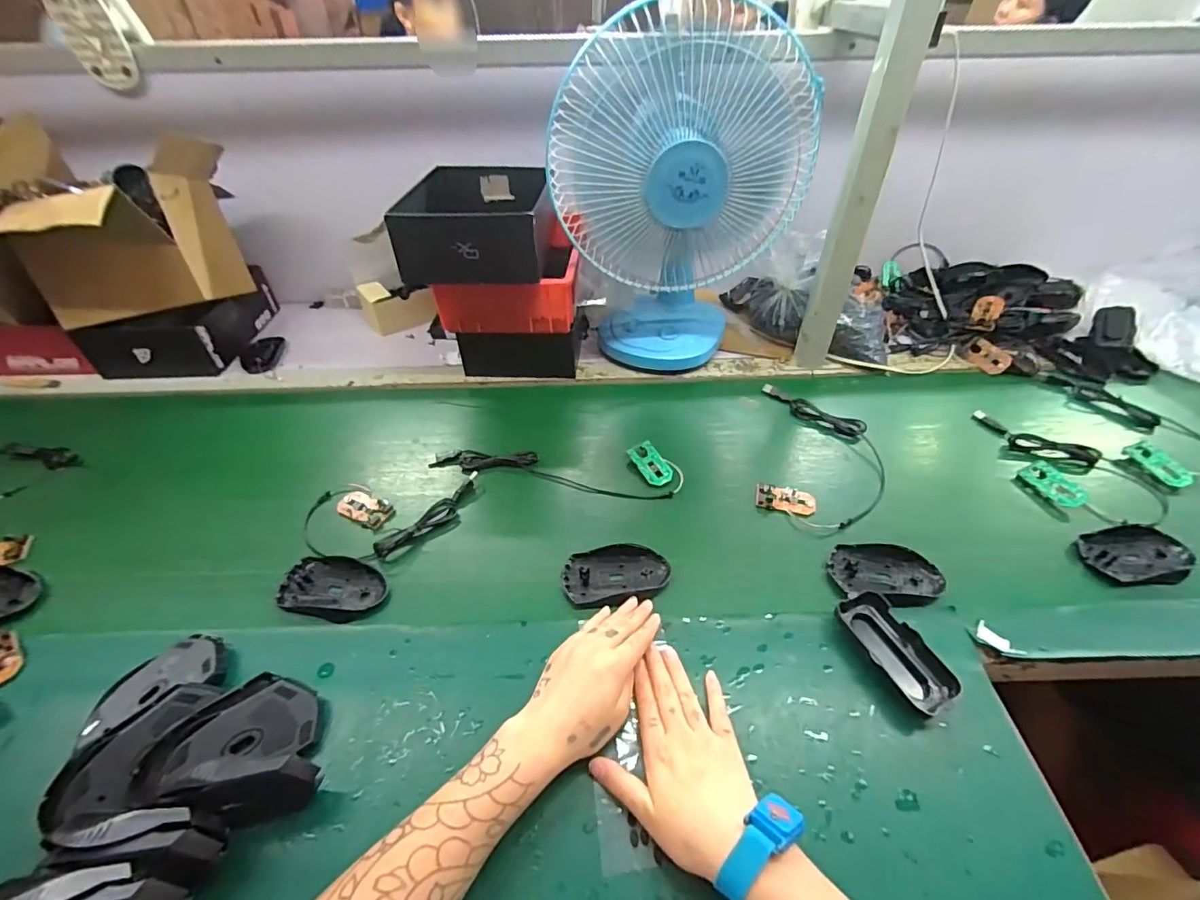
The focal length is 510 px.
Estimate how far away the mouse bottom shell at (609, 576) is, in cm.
54.0
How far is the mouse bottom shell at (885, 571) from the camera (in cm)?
53.9
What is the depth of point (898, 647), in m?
0.451
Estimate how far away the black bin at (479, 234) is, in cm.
72.8
